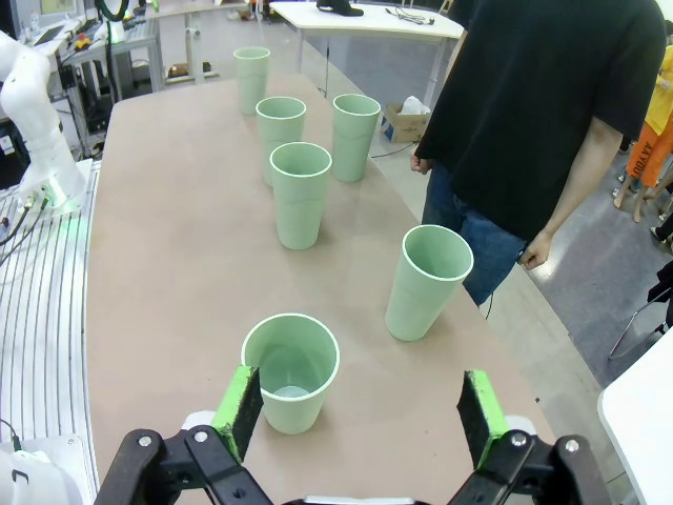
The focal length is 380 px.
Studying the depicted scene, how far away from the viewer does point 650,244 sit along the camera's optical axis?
230.8 cm

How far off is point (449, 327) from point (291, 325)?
0.292 m

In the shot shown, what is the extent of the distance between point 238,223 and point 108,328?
0.288m

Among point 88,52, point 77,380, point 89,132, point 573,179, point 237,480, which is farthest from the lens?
point 89,132

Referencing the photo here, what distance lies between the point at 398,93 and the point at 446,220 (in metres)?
2.680

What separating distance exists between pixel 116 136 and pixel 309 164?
1.986 ft

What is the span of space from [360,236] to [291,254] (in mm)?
127

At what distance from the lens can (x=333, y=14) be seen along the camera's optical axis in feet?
5.677

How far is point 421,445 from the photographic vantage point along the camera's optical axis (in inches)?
17.25

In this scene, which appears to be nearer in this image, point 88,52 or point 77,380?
point 77,380

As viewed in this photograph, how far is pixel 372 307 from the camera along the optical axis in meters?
0.568

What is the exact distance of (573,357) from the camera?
161.4 cm

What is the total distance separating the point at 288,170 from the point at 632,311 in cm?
235.4

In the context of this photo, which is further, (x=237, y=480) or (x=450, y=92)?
(x=450, y=92)

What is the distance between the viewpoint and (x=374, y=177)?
0.775 m

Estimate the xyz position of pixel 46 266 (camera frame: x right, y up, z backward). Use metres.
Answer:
(-0.684, 0.008, -0.707)

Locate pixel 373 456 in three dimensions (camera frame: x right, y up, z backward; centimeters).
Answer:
(4.7, -23.0, -42.7)

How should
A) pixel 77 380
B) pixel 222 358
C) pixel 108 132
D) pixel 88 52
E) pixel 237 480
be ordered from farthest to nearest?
1. pixel 88 52
2. pixel 108 132
3. pixel 77 380
4. pixel 222 358
5. pixel 237 480

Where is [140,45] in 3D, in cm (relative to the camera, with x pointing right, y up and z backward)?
(-118.0, 135.2, -177.3)

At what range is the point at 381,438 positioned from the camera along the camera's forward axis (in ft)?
1.448

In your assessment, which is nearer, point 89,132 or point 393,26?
point 393,26

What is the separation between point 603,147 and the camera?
55.0 cm

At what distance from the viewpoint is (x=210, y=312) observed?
1.752 ft
